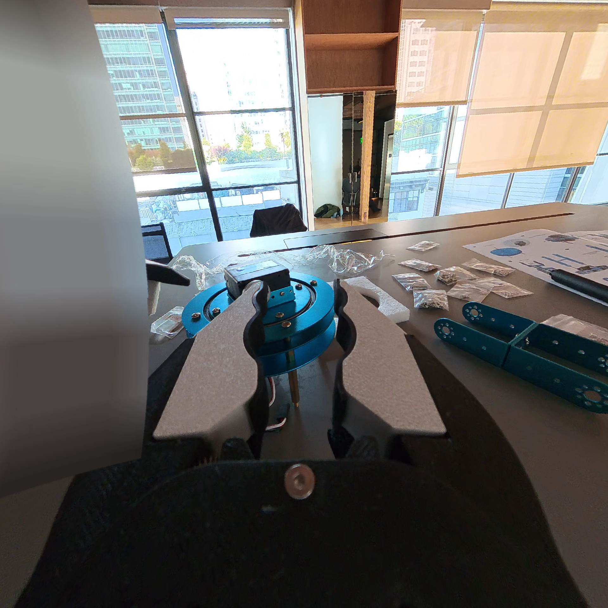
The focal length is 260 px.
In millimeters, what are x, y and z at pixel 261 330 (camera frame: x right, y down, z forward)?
(-18, 11, 110)

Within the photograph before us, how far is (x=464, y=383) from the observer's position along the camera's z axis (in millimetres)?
211

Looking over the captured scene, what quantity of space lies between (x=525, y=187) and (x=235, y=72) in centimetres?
458.3

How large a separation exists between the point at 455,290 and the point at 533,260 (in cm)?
19.6

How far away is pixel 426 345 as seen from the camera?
259mm

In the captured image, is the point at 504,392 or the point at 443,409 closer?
the point at 443,409

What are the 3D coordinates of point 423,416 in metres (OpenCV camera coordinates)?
(0.031, 0.029, 0.066)

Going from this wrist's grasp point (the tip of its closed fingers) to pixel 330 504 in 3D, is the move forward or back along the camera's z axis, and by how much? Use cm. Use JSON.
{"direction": "back", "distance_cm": 10.6}

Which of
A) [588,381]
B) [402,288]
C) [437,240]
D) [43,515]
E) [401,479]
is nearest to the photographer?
[401,479]

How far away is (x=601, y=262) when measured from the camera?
1.255ft

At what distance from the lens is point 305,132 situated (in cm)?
275.3

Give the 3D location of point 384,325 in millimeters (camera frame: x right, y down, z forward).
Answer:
(31, 8, 98)

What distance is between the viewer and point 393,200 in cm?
381.0

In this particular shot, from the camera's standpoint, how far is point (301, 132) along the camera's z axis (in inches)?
114.21

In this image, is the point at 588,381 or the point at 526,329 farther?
the point at 526,329

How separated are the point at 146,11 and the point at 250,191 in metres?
1.735

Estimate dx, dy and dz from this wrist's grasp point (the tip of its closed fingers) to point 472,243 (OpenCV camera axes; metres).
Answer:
(0.354, -0.114, 0.381)

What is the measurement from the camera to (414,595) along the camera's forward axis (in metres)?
0.038

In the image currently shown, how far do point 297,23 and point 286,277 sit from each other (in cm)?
346.4

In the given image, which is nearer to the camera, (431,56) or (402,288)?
(402,288)

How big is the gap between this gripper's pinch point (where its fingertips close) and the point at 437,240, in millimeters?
533

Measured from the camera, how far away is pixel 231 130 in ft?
9.953

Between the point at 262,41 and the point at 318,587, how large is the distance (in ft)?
12.867

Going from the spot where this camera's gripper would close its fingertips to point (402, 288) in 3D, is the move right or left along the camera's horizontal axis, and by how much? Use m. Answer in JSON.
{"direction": "right", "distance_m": 0.146}

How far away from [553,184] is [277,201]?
4545mm

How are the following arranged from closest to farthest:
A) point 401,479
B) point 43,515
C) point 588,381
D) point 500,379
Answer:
point 401,479 < point 43,515 < point 588,381 < point 500,379

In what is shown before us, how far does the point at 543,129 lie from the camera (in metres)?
3.524
